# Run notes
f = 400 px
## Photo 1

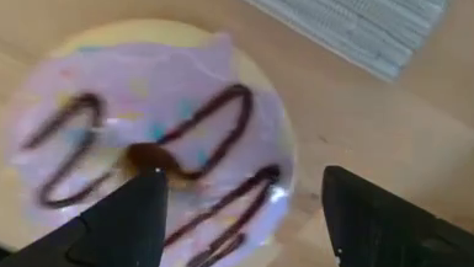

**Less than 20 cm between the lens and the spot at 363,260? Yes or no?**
Yes

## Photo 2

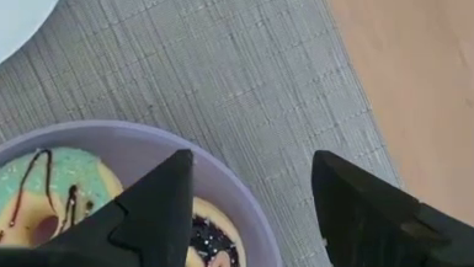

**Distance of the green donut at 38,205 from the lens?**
17.9 cm

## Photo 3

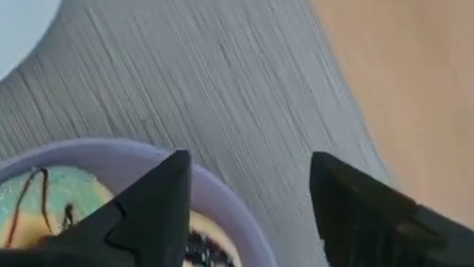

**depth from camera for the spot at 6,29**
20.0 cm

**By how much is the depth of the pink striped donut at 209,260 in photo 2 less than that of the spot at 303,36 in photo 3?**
3.8 cm

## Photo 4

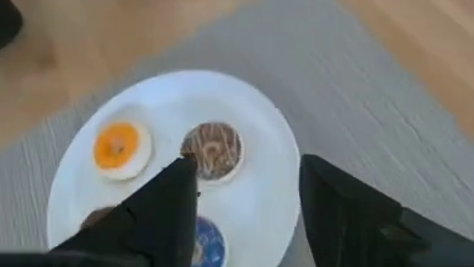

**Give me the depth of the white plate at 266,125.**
29.9 cm

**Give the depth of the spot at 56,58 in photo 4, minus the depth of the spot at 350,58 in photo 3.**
17.2 cm

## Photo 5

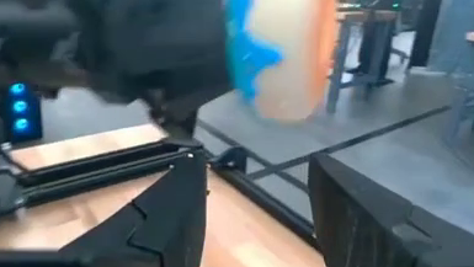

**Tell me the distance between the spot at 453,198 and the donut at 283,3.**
264.6 cm

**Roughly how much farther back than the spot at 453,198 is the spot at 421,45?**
204.2 cm

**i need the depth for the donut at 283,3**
12.0 cm

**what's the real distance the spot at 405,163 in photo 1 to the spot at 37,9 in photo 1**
11.3 cm

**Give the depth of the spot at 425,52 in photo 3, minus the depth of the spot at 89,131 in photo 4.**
-7.5 cm

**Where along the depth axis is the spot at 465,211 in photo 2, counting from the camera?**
26.2 cm

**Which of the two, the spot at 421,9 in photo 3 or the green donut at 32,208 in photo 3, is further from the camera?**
The spot at 421,9 in photo 3

